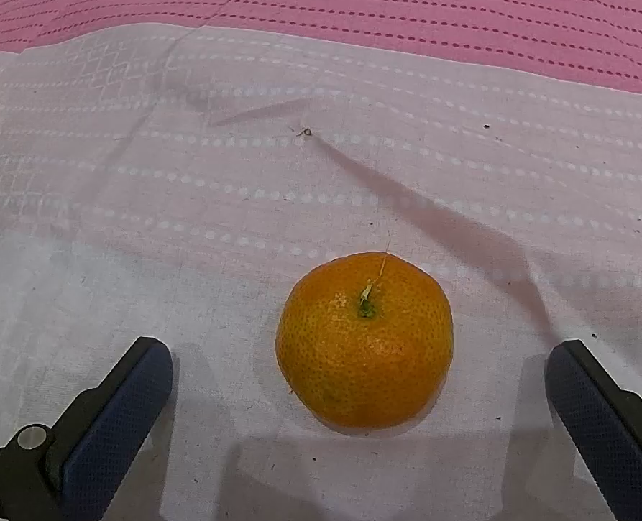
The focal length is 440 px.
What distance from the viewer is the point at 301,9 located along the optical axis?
20.7 cm

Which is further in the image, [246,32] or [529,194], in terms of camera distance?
[246,32]

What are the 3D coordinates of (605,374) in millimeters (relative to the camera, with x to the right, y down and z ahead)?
(61, 27, 81)

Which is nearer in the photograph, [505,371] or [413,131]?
[505,371]

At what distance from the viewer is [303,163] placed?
0.144 meters

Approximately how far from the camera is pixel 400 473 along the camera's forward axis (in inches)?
3.87

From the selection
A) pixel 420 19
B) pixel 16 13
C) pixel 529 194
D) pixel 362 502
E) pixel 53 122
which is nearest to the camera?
pixel 362 502

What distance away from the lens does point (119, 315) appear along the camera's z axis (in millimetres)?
123

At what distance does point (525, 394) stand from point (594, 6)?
24.3 cm

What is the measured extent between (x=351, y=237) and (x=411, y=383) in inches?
2.02

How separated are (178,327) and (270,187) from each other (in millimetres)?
53

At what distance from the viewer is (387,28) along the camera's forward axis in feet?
0.637

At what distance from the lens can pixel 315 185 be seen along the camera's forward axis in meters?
0.140

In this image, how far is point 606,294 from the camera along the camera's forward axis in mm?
115

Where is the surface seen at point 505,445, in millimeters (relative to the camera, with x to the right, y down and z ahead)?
(45, 48, 98)

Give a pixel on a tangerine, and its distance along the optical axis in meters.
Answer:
(366, 340), 0.092 meters

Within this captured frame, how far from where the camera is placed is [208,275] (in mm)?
128

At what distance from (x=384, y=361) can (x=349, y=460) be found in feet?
0.099
